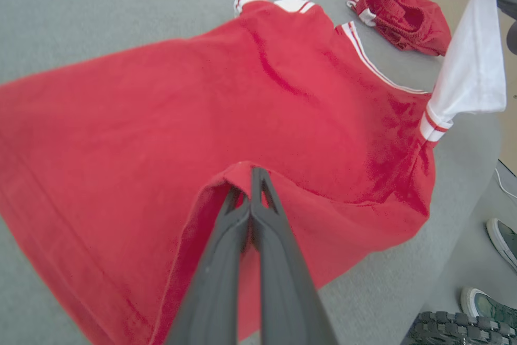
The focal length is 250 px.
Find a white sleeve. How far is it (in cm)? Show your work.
Position in the image: (470, 62)
Edges: (448, 48), (504, 69)
Span in the image = √((504 − 448)² + (69 − 48)²) = 60 px
True span ≈ 4.5 cm
Distance = focal length × true span / span in the image = 250 × 4.5 / 60 = 18.8 cm
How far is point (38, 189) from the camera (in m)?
0.141
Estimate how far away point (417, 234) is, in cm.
24.2
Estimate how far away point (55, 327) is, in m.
0.118
